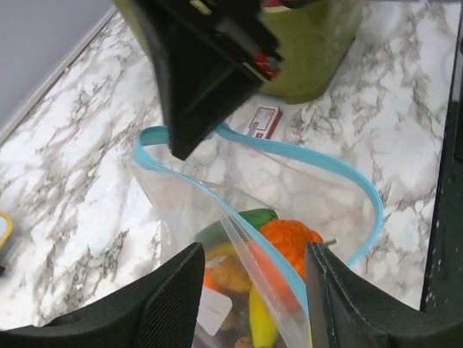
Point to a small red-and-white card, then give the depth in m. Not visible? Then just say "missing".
<264, 121>, 0.537 meters
